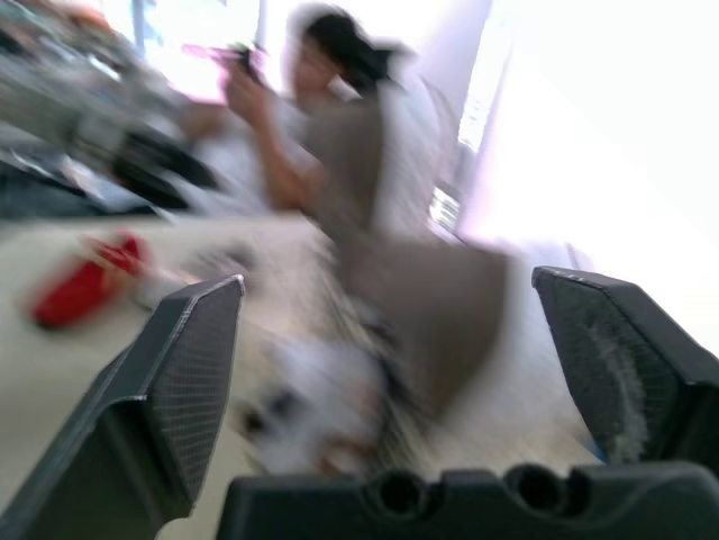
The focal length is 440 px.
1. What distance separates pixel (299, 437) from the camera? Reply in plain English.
Pixel (299, 437) appears at a camera distance of 233 mm.
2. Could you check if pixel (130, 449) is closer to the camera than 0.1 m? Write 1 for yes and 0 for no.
1
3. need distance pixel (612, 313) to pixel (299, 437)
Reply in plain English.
As the crow flies, pixel (612, 313) to pixel (299, 437) is 195 mm.
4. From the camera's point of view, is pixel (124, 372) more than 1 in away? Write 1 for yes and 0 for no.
1
